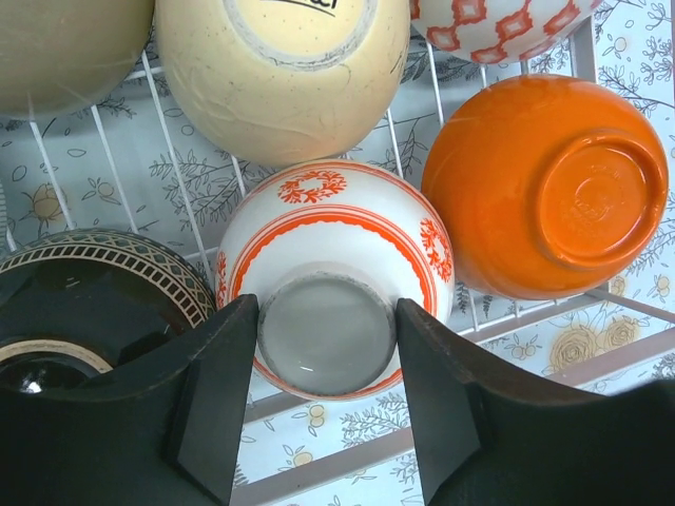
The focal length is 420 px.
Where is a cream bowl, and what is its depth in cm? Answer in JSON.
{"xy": [285, 83], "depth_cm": 13.7}
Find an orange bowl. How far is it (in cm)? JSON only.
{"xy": [544, 181], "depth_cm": 16.4}
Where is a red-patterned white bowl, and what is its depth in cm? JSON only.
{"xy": [333, 239], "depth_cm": 14.6}
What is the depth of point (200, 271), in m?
0.24
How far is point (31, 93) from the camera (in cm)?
14.4
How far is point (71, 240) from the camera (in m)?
0.16
